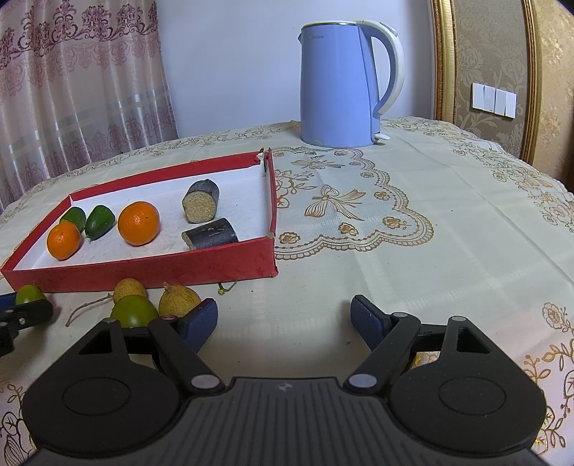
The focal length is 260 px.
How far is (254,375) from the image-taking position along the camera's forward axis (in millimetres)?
129

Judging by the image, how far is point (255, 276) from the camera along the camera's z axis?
0.619 ft

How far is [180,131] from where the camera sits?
1.263 m

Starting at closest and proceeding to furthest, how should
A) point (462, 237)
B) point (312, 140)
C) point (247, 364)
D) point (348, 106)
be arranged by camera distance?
point (247, 364) < point (462, 237) < point (348, 106) < point (312, 140)

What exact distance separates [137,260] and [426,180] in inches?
13.06

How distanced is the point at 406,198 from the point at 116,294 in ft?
0.950

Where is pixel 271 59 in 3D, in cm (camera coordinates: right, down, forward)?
(-5.4, -73.3, 92.2)

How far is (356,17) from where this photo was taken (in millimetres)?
705

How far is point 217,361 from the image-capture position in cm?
13.7

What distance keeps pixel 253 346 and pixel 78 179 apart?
0.629 meters

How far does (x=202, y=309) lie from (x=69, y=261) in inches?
9.13

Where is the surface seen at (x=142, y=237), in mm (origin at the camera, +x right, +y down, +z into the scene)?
(-134, -1, 229)

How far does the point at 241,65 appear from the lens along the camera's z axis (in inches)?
38.27

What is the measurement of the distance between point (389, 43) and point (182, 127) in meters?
1.197

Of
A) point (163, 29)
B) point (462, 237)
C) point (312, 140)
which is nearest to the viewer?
point (462, 237)

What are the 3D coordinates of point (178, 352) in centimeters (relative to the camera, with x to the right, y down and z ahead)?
(-3.0, 3.2, 6.7)

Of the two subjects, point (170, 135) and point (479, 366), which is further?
point (170, 135)

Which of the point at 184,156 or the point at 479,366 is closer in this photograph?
the point at 479,366

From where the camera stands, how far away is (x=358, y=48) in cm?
34.6

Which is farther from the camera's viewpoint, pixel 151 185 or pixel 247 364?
pixel 151 185

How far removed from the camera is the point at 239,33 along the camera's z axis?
881 millimetres

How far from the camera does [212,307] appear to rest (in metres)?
0.122

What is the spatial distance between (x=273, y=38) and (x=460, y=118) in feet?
2.516
